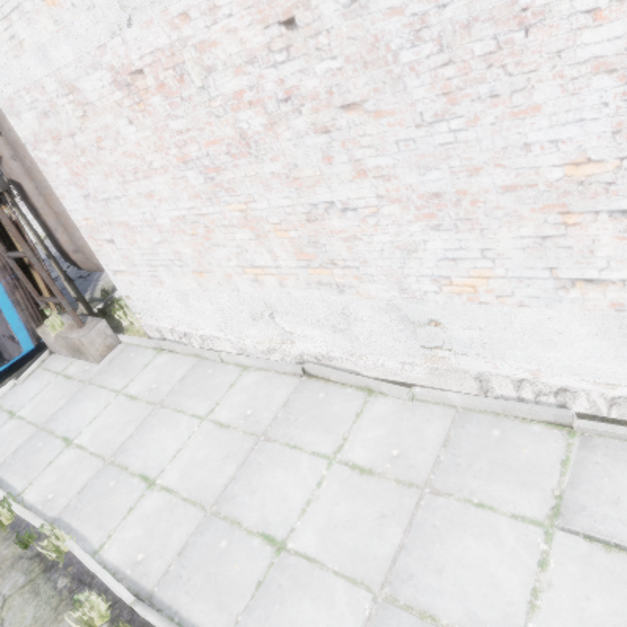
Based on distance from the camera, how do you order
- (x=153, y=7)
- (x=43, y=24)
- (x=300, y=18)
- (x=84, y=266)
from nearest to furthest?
(x=300, y=18)
(x=153, y=7)
(x=43, y=24)
(x=84, y=266)

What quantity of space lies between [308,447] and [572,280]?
3.08 meters

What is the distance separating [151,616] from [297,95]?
4.71 m

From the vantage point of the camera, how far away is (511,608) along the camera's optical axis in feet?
12.8

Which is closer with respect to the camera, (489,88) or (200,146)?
(489,88)

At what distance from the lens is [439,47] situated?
3398mm

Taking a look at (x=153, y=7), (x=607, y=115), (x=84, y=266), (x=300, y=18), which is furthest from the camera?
(x=84, y=266)

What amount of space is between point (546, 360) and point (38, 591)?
560 centimetres

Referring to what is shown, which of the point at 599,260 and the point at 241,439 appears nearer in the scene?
the point at 599,260

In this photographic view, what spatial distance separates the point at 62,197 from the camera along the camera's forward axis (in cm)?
716

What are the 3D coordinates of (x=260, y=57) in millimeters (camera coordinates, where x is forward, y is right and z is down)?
(4056, -460, -2150)

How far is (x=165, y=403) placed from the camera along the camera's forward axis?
23.4 ft

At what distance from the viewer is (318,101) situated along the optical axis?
4083 mm

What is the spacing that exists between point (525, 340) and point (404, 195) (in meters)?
1.69

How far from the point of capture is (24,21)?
16.7ft

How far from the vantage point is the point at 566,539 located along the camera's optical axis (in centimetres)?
409

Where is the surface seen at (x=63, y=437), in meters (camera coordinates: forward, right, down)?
(7.28, -3.76, 1.85)

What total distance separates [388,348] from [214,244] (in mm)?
2397

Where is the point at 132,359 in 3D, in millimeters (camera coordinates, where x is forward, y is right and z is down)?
(8419, -3142, 774)

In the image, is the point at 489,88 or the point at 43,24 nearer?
the point at 489,88

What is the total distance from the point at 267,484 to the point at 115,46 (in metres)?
4.79

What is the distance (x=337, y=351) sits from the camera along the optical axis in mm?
6215

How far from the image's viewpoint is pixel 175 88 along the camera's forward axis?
186 inches
